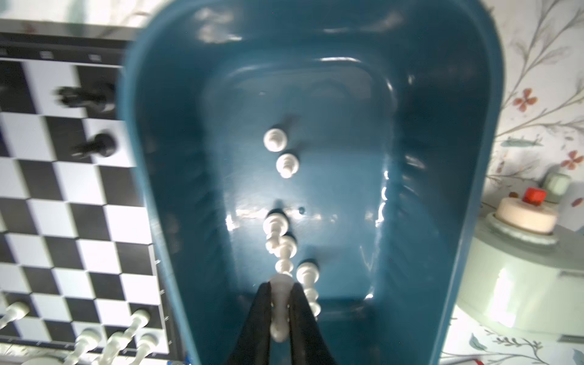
Can you tell if the teal tray seen at (443, 158) is more than 0.19 m away from the camera?
=> no
Estimate the distance from the camera to pixel (338, 48). Measure in meters. Leave out the unit.
=> 0.129
Pixel (364, 274) or pixel (196, 126): which one is nearer the camera?
=> pixel (196, 126)
